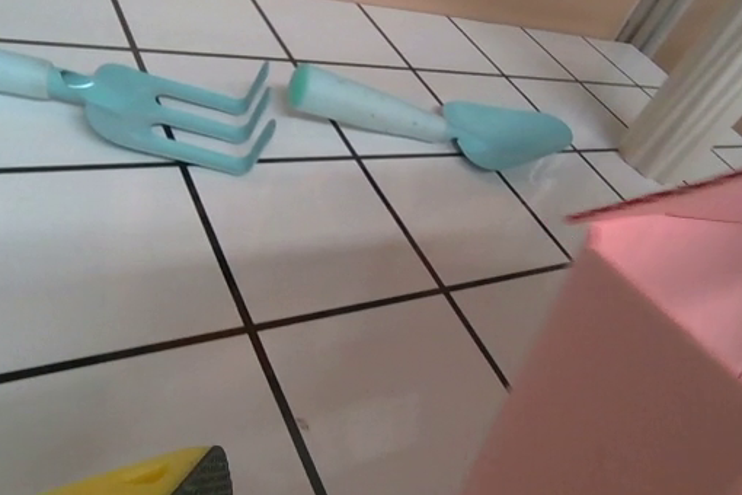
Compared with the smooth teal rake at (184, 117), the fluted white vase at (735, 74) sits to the right in the photo.
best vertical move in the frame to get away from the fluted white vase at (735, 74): down
